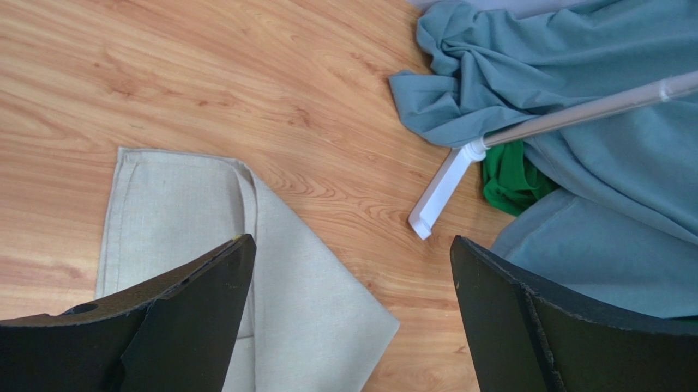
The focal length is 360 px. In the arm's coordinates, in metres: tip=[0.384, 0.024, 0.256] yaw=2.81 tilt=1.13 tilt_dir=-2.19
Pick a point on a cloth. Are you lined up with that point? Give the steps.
Cloth: pixel (190, 199)
Spot straight below the gripper: (224, 252)
Error right in the picture ≈ -0.036 m
Error up in the picture ≈ 0.050 m
Picture right, in the arm's axes = (cos(yaw), sin(yaw)) = (cos(2.81), sin(2.81)) = (-0.946, 0.326)
Picture up, in the arm's axes = (-sin(yaw), cos(yaw)) = (-0.326, -0.946)
Move = error right × picture right + error up × picture up = -0.036 × (-0.946, 0.326) + 0.050 × (-0.326, -0.946) = (0.018, -0.059) m
New position = tip + move = (0.384, 0.024) + (0.018, -0.059) = (0.402, -0.035) m
Length of the move = √(0.018² + (-0.059)²) = 0.062 m
Lined up (within 0.02 m)? 0.062 ≥ 0.02, so no
